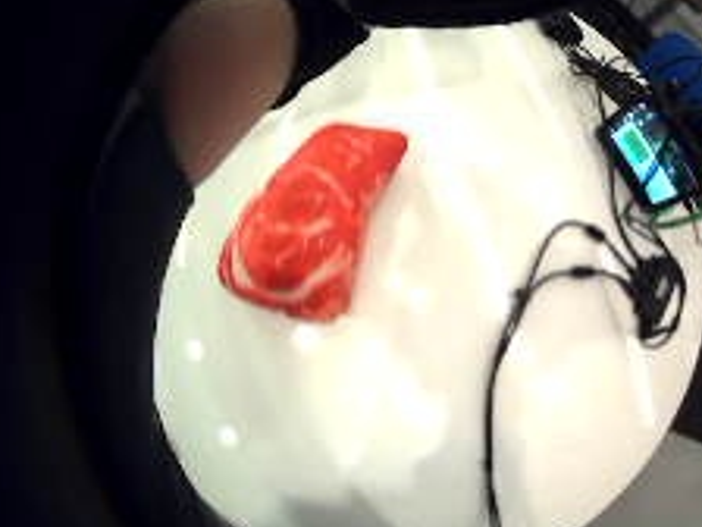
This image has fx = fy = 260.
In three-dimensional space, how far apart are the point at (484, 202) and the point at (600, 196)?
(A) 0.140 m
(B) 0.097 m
(A) 0.140 m
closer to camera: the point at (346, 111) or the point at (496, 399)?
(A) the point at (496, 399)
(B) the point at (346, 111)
(A) the point at (496, 399)
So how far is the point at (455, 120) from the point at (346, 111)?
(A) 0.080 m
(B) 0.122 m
(B) 0.122 m
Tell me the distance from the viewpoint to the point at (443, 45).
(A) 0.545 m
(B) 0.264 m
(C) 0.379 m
(B) 0.264 m
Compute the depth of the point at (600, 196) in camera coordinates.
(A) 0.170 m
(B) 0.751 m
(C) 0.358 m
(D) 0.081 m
(A) 0.170 m
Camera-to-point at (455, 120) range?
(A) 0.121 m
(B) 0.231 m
(B) 0.231 m
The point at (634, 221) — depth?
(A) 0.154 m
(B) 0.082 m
(A) 0.154 m
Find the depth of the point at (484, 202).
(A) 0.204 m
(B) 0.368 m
(A) 0.204 m
